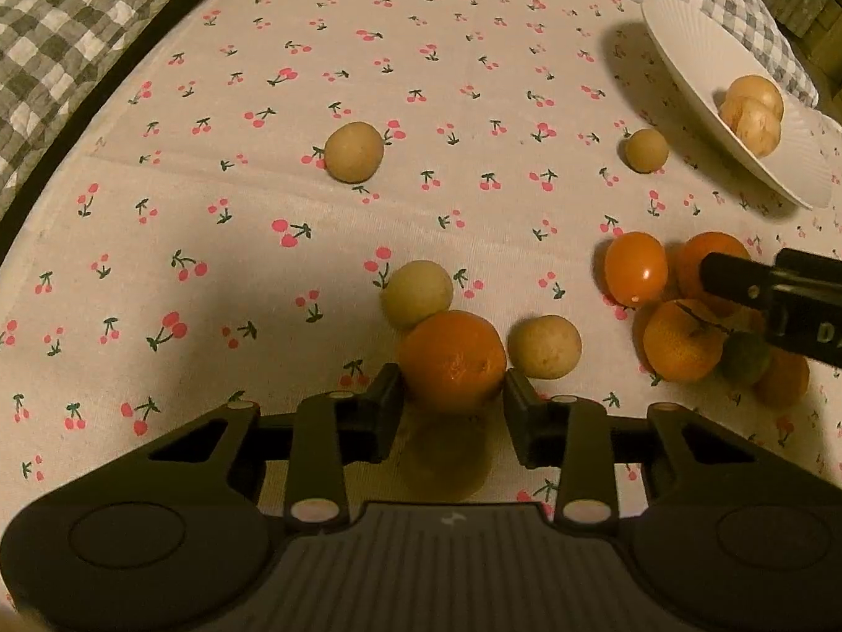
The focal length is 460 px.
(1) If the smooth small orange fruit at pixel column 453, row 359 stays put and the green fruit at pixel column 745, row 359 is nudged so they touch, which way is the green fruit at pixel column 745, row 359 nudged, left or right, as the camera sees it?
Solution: left
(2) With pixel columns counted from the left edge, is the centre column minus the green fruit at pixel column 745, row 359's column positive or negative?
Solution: negative
